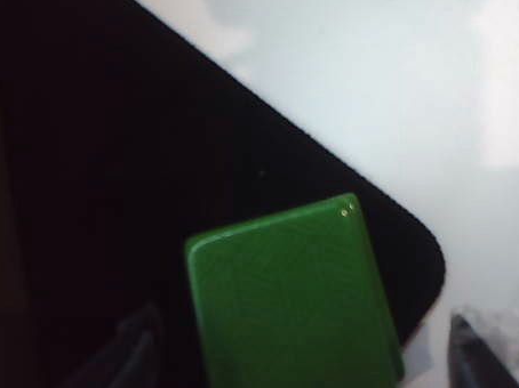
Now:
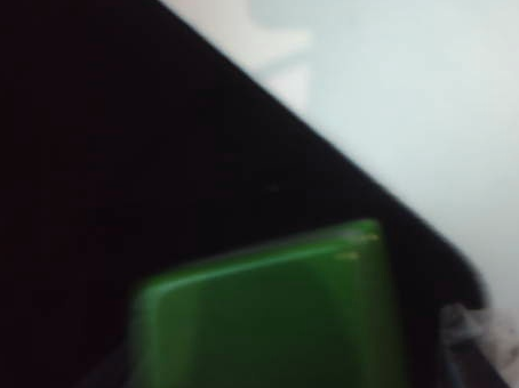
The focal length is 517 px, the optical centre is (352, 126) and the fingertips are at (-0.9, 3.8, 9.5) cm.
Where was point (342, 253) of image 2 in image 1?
[340, 210]
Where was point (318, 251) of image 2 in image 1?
[321, 209]
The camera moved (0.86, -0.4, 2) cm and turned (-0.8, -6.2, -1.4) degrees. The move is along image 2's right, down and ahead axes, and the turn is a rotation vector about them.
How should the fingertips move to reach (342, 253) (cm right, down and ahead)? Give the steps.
Same point in image 1: (340, 210)
Lens distortion: small
Without the rotation = (340, 210) rotated by (0.8, 6.2, 1.4) degrees = (394, 203)
Parallax in x = 394 - 342 = 52 px
Pixels from centre = 394 - 352 = 42 px
Depth = (focal length × move right - pixels from centre × move ahead) / parallax = (517 × 0.86 - 42 × 2) / 52 = (444.62 - 84) / 52 = 360.62 / 52 = 6.9 cm
Right of the camera = (x - centre x) × depth / focal length = (342 - 352) × 6.9 / 517 = -0.1 cm
Down from the camera = (y - centre y) × depth / focal length = (253 - 126) × 6.9 / 517 = 1.7 cm
Offset = (right, down, depth) - fingertips = (-0.1, 1.7, 6.9) - (-0.9, 3.8, 9.5) = (0.8, -2.1, -2.6) cm
Between the fingers? no
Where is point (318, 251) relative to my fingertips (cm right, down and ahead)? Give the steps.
Same point in image 1: (321, 209)
Lens distortion: small
Without the rotation = (321, 209) rotated by (0.8, 6.2, 1.4) degrees = (375, 201)
Parallax in x = 375 - 318 = 57 px
Pixels from centre = 375 - 352 = 23 px
Depth = (focal length × move right - pixels from centre × move ahead) / parallax = (517 × 0.86 - 23 × 2) / 57 = (444.62 - 46) / 57 = 398.62 / 57 = 7.0 cm
Right of the camera = (x - centre x) × depth / focal length = (318 - 352) × 7.0 / 517 = -0.5 cm
Down from the camera = (y - centre y) × depth / focal length = (251 - 126) × 7.0 / 517 = 1.7 cm
Offset = (right, down, depth) - fingertips = (-0.5, 1.7, 7.0) - (-0.9, 3.8, 9.5) = (0.4, -2.1, -2.5) cm
Between the fingers? no
